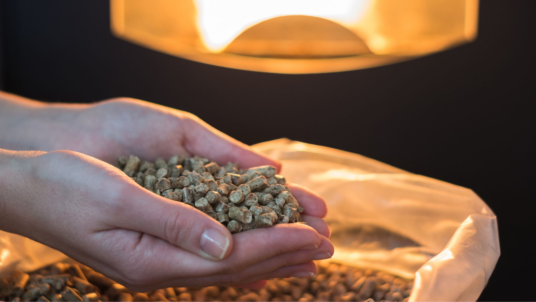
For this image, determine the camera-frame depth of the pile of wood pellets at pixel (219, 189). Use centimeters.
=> 29.7 centimeters
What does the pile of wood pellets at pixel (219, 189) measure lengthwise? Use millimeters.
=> 102 millimeters
